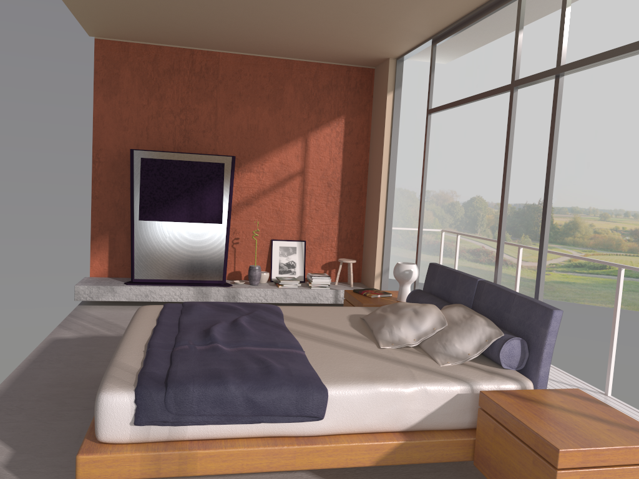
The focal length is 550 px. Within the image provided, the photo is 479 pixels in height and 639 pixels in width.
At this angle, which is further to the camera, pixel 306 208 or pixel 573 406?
pixel 306 208

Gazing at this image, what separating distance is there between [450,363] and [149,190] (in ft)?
14.8

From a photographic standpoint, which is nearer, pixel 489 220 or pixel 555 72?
pixel 555 72

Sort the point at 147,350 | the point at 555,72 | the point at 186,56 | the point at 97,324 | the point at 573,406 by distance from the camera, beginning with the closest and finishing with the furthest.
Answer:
the point at 573,406 → the point at 147,350 → the point at 555,72 → the point at 97,324 → the point at 186,56

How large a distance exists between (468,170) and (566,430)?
2167 centimetres

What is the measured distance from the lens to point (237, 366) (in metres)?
2.80

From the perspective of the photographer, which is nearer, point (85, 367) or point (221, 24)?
point (85, 367)

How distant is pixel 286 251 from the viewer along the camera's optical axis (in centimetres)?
729

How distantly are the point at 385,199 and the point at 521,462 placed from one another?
15.7ft

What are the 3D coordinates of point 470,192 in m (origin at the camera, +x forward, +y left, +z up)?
(23.06, -6.30, 1.96)

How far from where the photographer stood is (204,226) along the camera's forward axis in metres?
6.63

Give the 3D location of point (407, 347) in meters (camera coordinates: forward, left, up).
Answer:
(3.43, -0.55, -0.67)

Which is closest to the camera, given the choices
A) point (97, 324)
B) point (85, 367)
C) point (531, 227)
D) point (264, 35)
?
point (85, 367)

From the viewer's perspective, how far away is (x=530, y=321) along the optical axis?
10.4ft

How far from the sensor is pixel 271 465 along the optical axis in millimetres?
2594

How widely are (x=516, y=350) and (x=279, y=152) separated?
4724 mm

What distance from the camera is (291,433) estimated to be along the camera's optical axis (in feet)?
8.75

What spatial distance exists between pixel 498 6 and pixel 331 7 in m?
1.45

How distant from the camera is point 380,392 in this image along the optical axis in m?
2.74

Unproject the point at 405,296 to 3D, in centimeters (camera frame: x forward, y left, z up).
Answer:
(487, -76, -50)

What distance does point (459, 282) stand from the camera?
4059mm

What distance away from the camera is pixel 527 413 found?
8.19 feet

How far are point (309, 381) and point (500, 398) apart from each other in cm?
92
